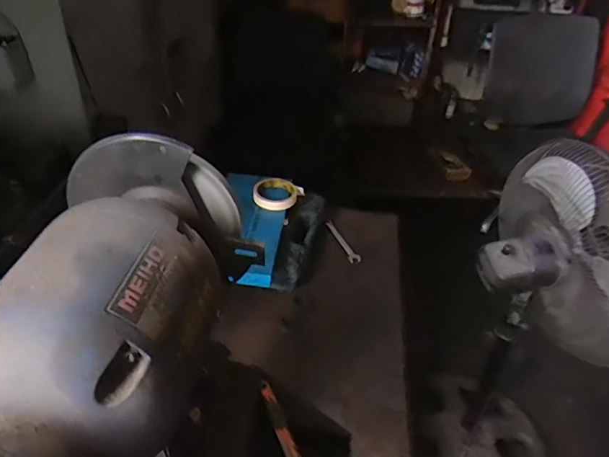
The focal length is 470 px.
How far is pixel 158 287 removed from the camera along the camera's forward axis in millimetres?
284

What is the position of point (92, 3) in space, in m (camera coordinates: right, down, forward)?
(-0.558, -0.591, 1.198)

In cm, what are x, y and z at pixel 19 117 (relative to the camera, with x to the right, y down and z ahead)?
(-68.9, -26.8, 108.6)

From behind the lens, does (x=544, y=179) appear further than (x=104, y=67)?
No

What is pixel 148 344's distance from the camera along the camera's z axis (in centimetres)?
25.9

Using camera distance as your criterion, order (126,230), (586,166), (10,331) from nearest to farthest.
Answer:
1. (10,331)
2. (126,230)
3. (586,166)

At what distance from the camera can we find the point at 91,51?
1.246 meters

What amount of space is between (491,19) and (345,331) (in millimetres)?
2345

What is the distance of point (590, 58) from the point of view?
2478mm

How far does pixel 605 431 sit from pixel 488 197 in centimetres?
105.9

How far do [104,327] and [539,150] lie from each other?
1.079 m

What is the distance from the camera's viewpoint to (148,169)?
38.0cm

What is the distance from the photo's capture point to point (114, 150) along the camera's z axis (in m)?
0.373

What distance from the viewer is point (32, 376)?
0.751 ft

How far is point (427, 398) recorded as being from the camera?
61.16 inches

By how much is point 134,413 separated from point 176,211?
0.624 ft

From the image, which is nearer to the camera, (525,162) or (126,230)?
(126,230)

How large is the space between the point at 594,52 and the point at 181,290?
276.2 centimetres

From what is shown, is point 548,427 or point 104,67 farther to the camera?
point 548,427

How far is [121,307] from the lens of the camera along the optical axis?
0.259 metres

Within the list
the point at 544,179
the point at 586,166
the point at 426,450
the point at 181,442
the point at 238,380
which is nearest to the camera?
the point at 181,442

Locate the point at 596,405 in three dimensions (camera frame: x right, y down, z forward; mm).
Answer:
(1092, 667, 1881)

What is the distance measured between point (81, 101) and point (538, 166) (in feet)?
3.569
